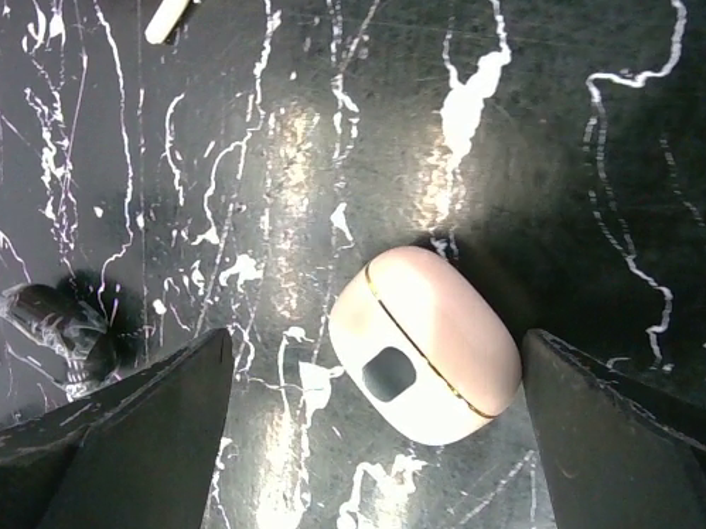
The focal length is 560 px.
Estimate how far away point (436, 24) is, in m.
0.142
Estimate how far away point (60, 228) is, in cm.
25.1
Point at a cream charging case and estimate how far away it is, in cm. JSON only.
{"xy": [422, 344], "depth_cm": 13.5}
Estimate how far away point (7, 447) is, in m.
0.072
